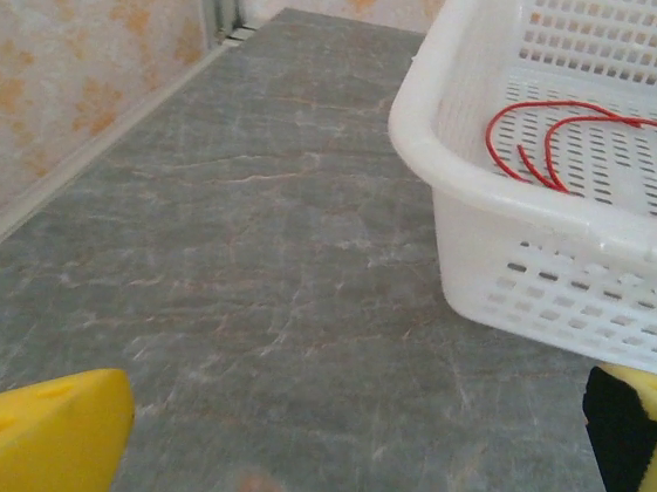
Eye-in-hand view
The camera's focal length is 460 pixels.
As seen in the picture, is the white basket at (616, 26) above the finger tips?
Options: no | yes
yes
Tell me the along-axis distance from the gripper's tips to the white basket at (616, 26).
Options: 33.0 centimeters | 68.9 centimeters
33.0 centimeters
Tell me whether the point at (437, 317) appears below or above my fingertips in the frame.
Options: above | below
above
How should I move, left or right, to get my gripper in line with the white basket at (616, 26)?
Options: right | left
right
